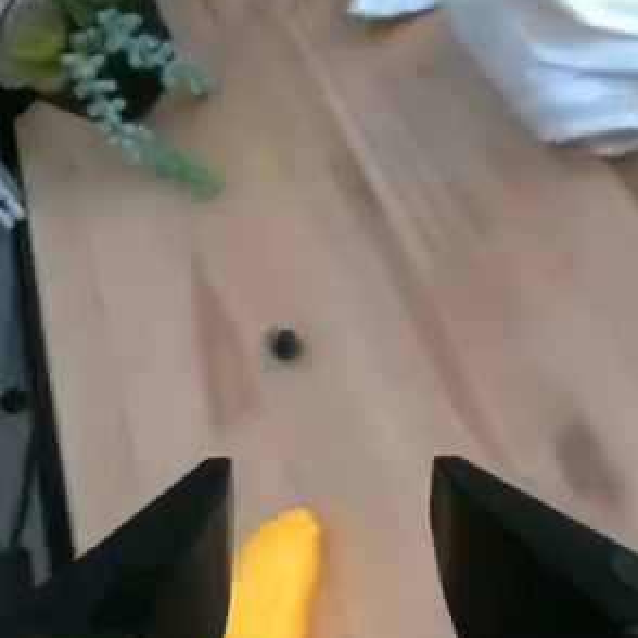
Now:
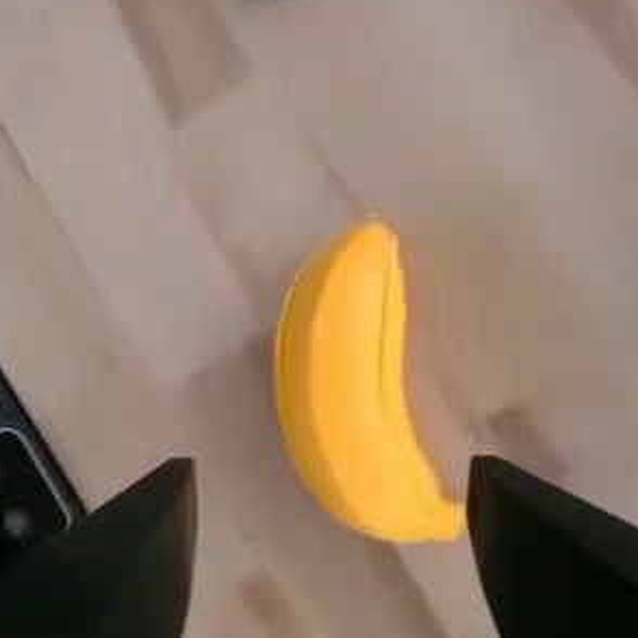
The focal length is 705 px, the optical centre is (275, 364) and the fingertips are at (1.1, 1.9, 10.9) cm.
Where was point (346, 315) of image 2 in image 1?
[275, 574]
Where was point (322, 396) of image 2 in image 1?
[248, 633]
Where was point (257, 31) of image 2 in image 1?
[271, 387]
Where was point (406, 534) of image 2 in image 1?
out of view
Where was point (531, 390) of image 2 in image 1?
out of view
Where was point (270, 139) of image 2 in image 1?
[266, 453]
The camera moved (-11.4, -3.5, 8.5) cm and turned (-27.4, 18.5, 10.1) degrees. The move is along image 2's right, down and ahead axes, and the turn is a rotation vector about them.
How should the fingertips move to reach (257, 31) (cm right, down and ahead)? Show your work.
In image 1: (271, 387)
Lens distortion: small
With the camera's turn undone = (271, 387) rotated by (27.4, -18.5, -10.1) degrees = (-12, 40)
Disparity in x = -12 − 257 = -269 px
Pixels from centre = -12 − 275 = -287 px
Depth = (focal length × move right − pixels from centre × move ahead) / disparity = (705 × (-11.4) − (-287) × 8.5) / (-269) = (-8037 − (-2439.5)) / (-269) = -5597.5 / (-269) = 20.8 cm
Right of the camera = (x − centre x) × depth / focal length = (257 − 275) × 20.8 / 705 = -0.5 cm
Down from the camera = (y − centre y) × depth / focal length = (31 − 364) × 20.8 / 705 = -9.8 cm
From the fingertips = (right, down, depth) − fingertips = (-0.5, -9.8, 20.8) − (1.1, 1.9, 10.9) = (-1.6, -11.7, 9.9) cm
Between the fingers? no
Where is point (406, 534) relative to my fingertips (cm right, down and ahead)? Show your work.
In image 1: out of view, so can't triangulate
Estimated depth ≈ 20.2 cm
Right of the camera = (x − centre x) × depth / focal length = (406 − 275) × 20.2 / 705 = 3.8 cm
Down from the camera = (y − centre y) × depth / focal length = (534 − 364) × 20.2 / 705 = 4.9 cm
From the fingertips = (right, down, depth) − fingertips = (3.8, 4.9, 20.2) − (1.1, 1.9, 10.9) = (2.7, 3.0, 9.3) cm
Between the fingers? no
